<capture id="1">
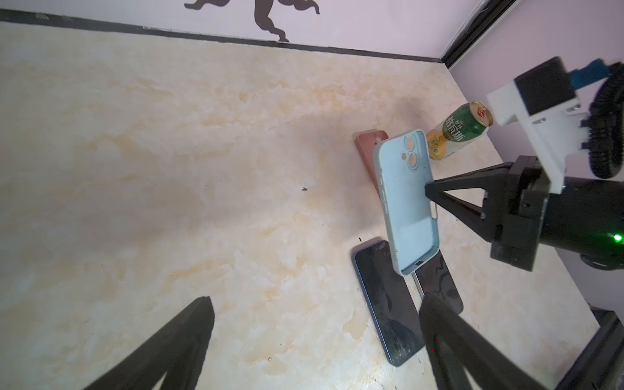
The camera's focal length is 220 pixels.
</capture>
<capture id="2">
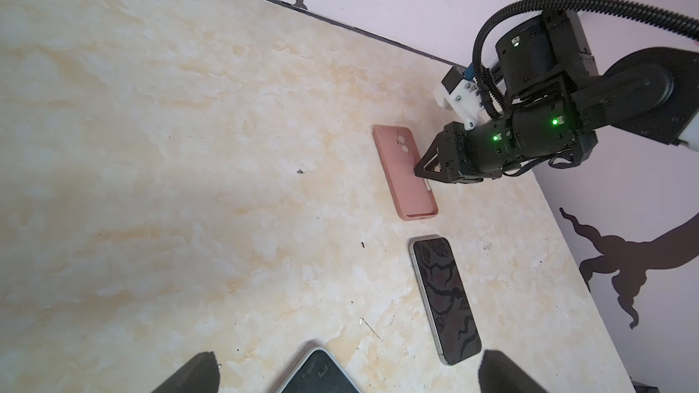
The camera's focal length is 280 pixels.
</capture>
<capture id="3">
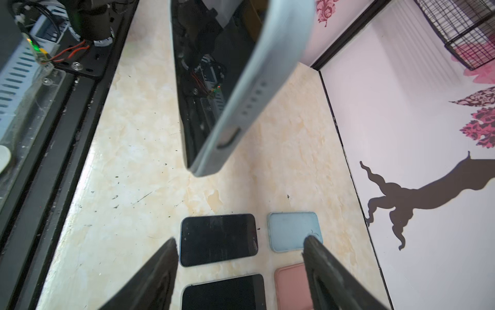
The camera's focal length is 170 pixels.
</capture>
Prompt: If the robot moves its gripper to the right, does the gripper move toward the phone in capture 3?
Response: No

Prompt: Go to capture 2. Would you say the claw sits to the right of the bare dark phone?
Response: No

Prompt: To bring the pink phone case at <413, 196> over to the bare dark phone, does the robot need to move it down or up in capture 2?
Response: down

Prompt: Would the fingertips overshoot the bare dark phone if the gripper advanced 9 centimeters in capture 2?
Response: No

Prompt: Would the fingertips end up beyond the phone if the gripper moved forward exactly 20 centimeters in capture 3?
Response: Yes

